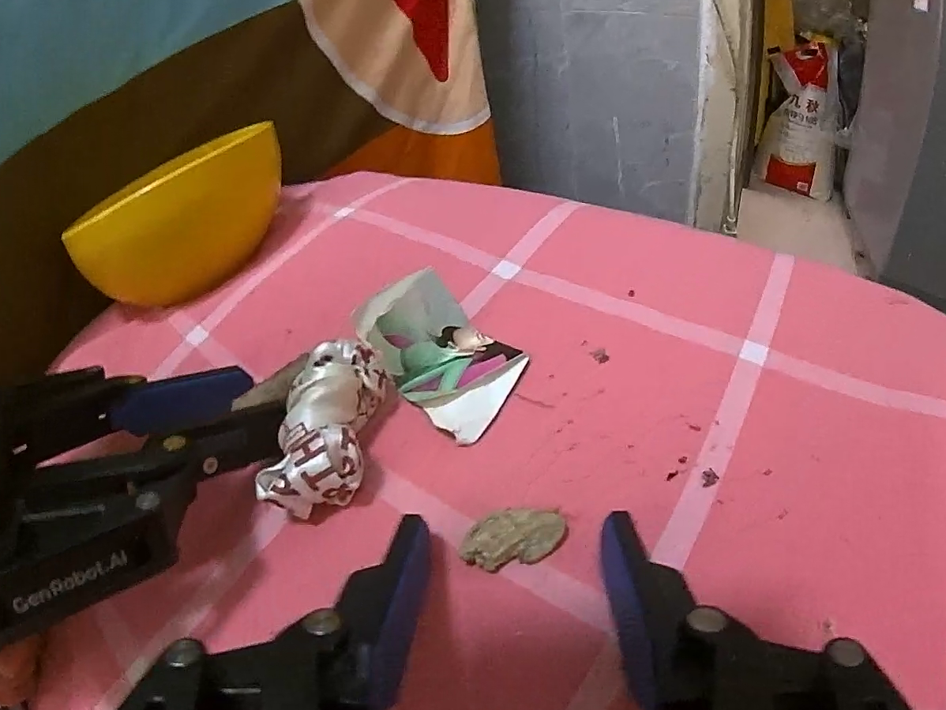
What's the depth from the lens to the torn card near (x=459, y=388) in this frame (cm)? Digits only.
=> 15.7
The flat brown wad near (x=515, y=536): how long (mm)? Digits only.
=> 29
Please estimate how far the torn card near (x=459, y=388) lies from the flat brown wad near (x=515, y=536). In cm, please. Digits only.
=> 5.6
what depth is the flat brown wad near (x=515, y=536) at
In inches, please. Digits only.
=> 4.8
